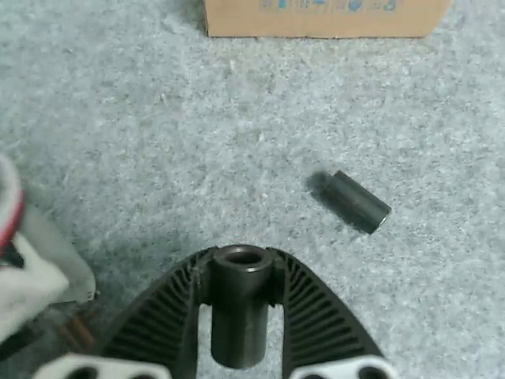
Question: To get to the loose sleeve near x=360, y=202 in this view, which way must the upright black sleeve near x=239, y=324 slide, left or right?
Answer: right

Question: is a 0.0081 m opening between the fingers too small for the loose sleeve near x=360, y=202? Yes or no?
Answer: yes

Question: The loose sleeve near x=360, y=202 is the goal: which vertical direction on screen gets the upright black sleeve near x=239, y=324 there?
Answer: up

Question: Answer farther or closer: relative to the camera, which way must the loose sleeve near x=360, y=202 move to reach the upright black sleeve near x=239, y=324?
Answer: closer

